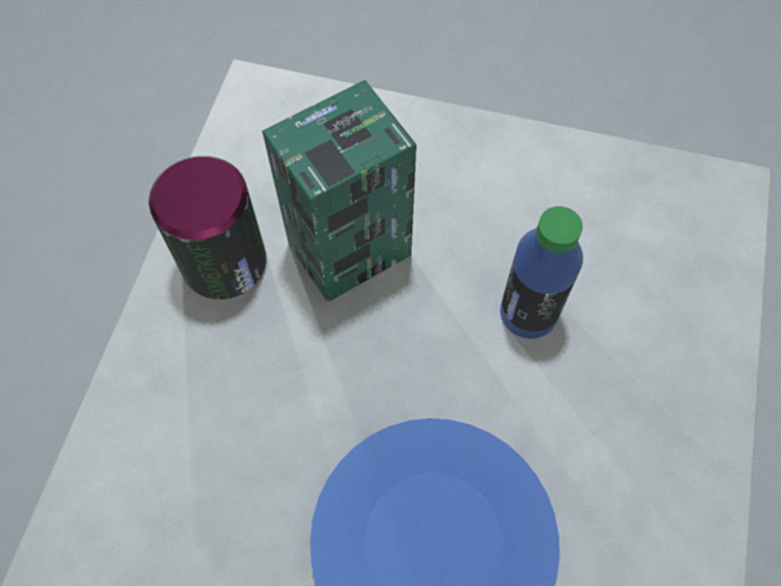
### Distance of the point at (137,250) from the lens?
approximately 1.479 m

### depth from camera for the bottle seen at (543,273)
approximately 0.573 m

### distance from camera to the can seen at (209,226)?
approximately 0.588 m

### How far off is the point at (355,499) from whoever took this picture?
approximately 0.601 m

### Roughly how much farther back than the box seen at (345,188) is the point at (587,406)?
approximately 0.092 m

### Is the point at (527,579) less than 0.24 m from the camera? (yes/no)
no

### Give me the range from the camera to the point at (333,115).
approximately 0.568 m

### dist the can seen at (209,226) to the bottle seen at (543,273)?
approximately 0.243 m

